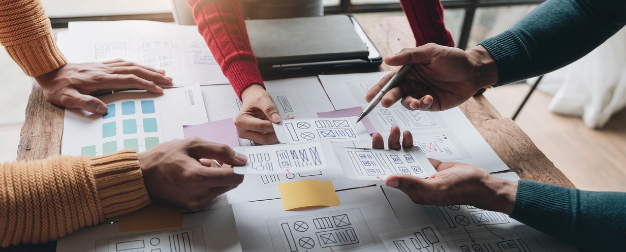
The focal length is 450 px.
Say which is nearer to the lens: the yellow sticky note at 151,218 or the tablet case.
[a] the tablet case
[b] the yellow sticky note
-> [b] the yellow sticky note
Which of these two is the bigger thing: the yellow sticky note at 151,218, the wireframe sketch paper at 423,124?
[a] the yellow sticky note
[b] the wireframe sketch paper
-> [b] the wireframe sketch paper
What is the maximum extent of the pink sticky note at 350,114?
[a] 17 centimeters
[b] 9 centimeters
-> [b] 9 centimeters
